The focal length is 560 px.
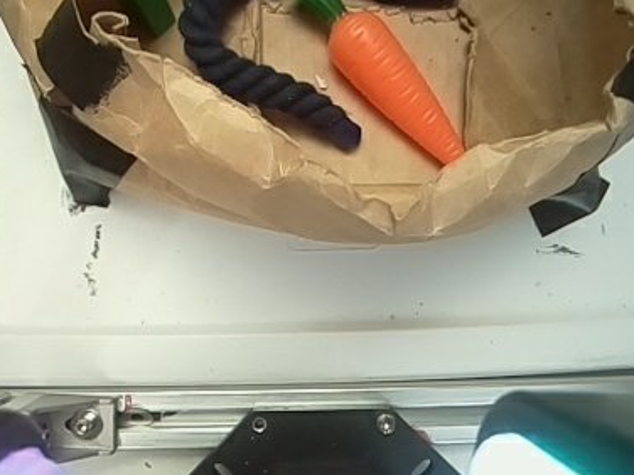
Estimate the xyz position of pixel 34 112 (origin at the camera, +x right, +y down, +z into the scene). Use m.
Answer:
(-0.150, -0.068, 0.281)

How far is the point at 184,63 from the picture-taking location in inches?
11.16

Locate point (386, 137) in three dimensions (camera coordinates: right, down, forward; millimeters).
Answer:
(36, -51, 290)

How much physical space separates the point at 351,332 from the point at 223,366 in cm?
6.7

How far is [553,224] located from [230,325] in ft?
0.56

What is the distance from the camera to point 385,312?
0.944 feet

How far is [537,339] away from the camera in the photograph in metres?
0.29

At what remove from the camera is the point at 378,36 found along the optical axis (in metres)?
0.27

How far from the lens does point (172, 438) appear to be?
10.86 inches

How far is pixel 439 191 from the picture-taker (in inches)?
6.63

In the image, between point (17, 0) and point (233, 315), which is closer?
point (17, 0)

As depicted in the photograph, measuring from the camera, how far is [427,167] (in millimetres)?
290

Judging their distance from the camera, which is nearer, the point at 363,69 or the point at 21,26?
the point at 21,26

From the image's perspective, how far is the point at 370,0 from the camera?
11.68 inches

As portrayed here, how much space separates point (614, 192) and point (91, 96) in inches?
10.40

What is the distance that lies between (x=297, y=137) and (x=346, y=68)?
0.04 meters

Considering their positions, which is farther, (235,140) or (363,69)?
(363,69)

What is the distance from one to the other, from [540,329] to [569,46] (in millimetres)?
148

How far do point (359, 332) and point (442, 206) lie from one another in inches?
5.16

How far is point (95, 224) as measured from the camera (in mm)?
279

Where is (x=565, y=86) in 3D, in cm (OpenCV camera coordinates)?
(12.9, -7.8, 29.9)
